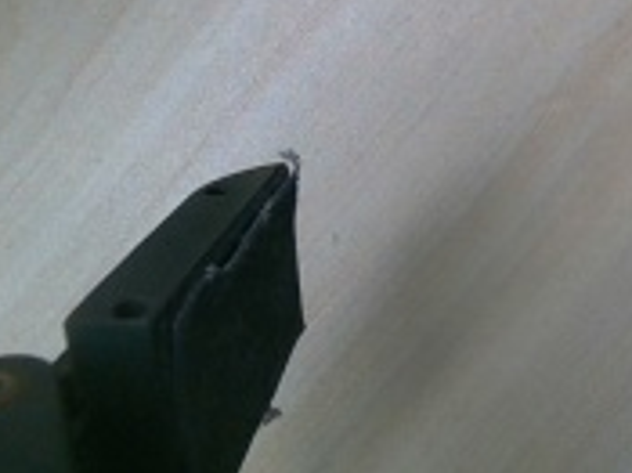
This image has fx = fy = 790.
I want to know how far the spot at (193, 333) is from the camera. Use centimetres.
7.4 cm
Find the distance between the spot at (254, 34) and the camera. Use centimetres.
15.5 cm
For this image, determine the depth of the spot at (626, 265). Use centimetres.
14.5 cm
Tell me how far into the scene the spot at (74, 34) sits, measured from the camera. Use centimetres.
16.0 cm
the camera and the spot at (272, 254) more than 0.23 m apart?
no
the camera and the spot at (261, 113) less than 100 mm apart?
no
